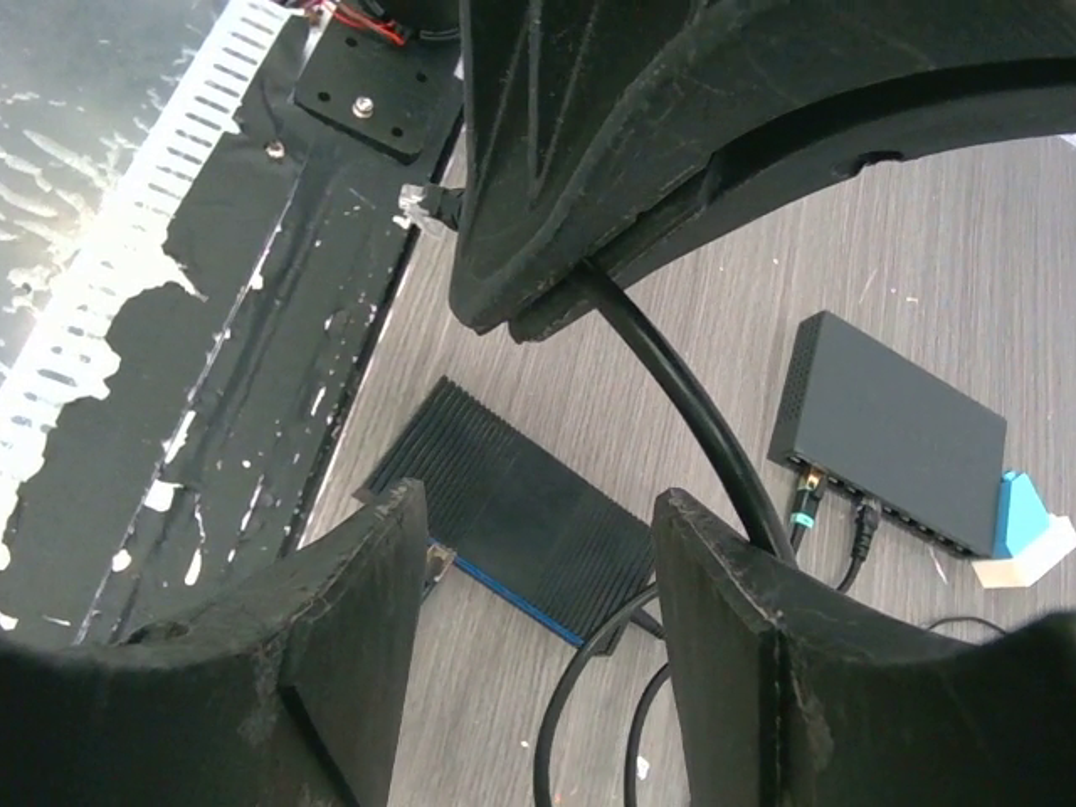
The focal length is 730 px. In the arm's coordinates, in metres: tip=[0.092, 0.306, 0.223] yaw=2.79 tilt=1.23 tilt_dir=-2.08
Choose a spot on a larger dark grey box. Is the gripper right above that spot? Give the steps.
Larger dark grey box: pixel (900, 437)
Where the gripper would land: (360, 584)
Gap right in the picture ≈ 0.310 m
Gap up in the picture ≈ 0.096 m
Picture right, in the arm's axes = (cos(yaw), sin(yaw)) = (cos(2.79), sin(2.79)) = (-0.939, 0.344)
Picture up, in the arm's axes = (-sin(yaw), cos(yaw)) = (-0.344, -0.939)
Move = gap right · picture right + gap up · picture up = 0.310 · (-0.939, 0.344) + 0.096 · (-0.344, -0.939) = (-0.324, 0.016) m
Target = tip + move = (0.092, 0.306) + (-0.324, 0.016) = (-0.232, 0.322) m
Length of the move = √((-0.324)² + 0.016²) = 0.324 m
Lined up (within 0.02 m)? 0.324 ≥ 0.02, so no
